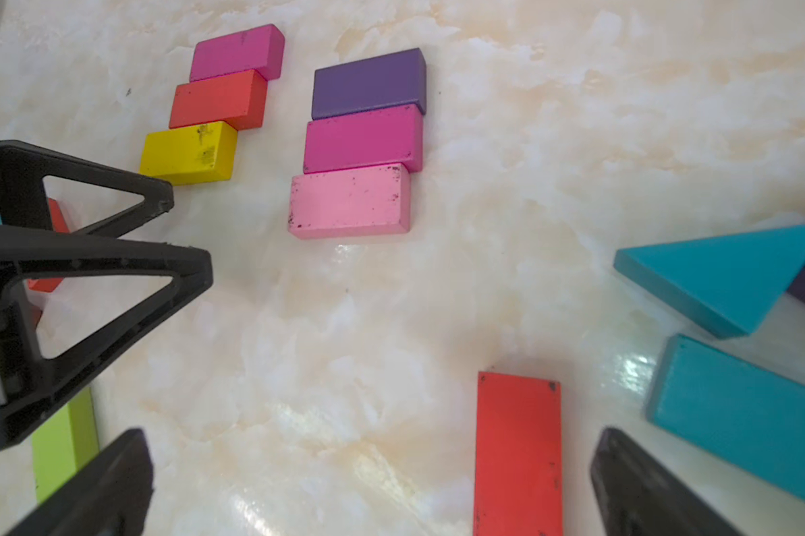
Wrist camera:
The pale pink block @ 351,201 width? 3.1 cm
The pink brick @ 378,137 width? 2.6 cm
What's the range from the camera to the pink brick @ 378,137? 22.4 cm
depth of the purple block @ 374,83 23.4 cm
